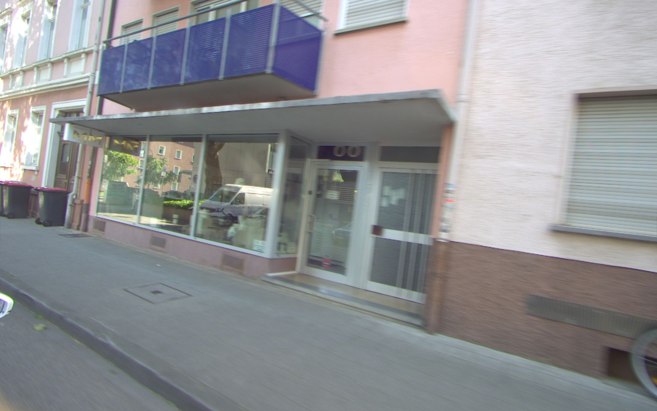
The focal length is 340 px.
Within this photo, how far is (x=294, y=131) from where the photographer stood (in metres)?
5.87

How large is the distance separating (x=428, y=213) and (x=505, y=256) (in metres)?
1.42

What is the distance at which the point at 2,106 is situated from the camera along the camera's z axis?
44.9ft

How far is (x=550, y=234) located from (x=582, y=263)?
1.32 ft

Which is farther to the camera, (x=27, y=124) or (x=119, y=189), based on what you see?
(x=119, y=189)

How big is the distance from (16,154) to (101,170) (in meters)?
6.58

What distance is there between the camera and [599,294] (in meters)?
3.47

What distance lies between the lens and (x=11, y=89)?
1325 cm

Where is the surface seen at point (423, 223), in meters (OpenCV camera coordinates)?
(1.47, 0.13, 5.31)

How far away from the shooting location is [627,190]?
140 inches

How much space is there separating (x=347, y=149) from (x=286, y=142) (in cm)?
110

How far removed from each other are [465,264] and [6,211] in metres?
13.2

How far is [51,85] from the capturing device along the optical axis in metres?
10.8

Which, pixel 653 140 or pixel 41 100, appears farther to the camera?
pixel 41 100

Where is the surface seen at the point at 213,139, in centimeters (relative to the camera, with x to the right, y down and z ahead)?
(-264, -163, 765)

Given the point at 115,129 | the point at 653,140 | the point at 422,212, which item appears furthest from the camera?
the point at 115,129

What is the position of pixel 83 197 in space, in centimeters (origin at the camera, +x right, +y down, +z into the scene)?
(-689, -46, 945)

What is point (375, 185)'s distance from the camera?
574 cm

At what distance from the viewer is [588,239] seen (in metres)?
3.58

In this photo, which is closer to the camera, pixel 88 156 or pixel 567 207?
pixel 567 207

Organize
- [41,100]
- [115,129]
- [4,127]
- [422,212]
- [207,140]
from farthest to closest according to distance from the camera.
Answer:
[4,127]
[41,100]
[115,129]
[207,140]
[422,212]

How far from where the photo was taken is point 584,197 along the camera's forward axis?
12.2 feet

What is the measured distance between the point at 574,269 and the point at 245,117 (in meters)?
4.79
